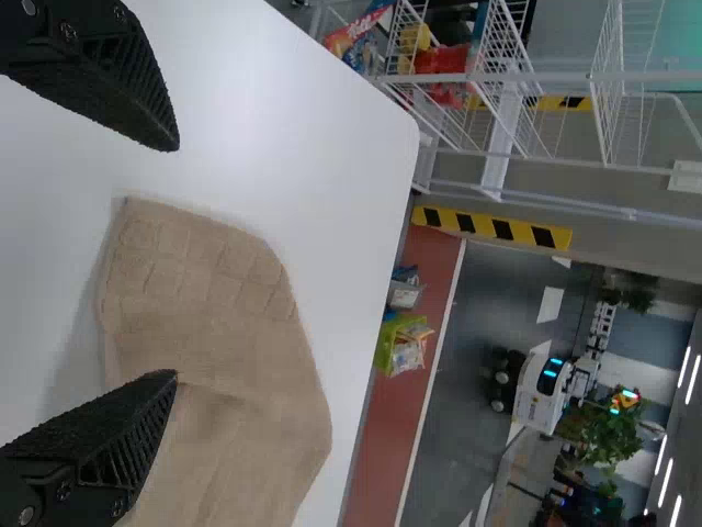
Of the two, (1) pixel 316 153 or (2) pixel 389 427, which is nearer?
(1) pixel 316 153

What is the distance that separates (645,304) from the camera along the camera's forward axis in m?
9.86

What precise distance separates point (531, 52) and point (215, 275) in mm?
1960

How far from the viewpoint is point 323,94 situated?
0.42 m

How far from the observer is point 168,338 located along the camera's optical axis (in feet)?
1.06

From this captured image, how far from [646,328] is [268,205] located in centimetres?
1180.3

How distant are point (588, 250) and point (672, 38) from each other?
857 millimetres

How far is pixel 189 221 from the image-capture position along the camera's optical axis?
320mm

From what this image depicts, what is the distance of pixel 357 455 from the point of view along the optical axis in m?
2.43

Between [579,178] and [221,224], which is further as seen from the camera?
[579,178]

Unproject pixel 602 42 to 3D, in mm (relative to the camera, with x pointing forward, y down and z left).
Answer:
(997, -508, -591)

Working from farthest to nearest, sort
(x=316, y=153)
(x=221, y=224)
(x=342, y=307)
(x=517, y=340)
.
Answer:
1. (x=517, y=340)
2. (x=342, y=307)
3. (x=316, y=153)
4. (x=221, y=224)

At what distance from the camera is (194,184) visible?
1.062 ft

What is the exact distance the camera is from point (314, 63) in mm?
398

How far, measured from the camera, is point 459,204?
2.21 m

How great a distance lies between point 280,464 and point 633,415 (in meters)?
9.99

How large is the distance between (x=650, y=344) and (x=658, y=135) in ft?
33.00

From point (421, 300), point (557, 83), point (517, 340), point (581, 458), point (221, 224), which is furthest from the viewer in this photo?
point (581, 458)

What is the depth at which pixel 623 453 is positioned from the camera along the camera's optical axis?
25.700 feet

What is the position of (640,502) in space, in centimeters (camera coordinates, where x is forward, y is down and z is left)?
(841.6, 479.6, -571.7)

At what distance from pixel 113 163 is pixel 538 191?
2.05m

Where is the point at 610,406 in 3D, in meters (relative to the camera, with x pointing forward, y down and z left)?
(8.221, 2.843, -5.013)
